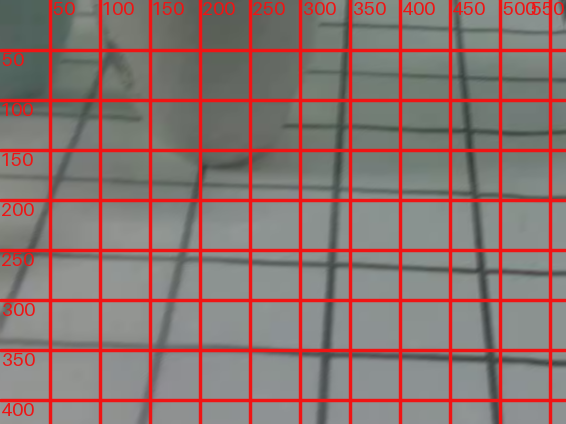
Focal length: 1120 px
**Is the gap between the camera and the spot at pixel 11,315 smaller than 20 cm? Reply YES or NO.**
NO

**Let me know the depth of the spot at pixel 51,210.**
38.3 cm

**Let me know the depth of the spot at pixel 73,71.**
45.5 cm

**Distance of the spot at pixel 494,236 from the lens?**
36.7 cm

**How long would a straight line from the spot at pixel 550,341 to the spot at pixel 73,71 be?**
22.7 cm

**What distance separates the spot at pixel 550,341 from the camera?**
32.6 cm

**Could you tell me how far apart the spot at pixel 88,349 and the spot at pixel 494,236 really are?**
13.4 cm

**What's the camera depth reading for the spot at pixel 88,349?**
33.1 cm

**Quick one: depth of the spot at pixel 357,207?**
38.0 cm

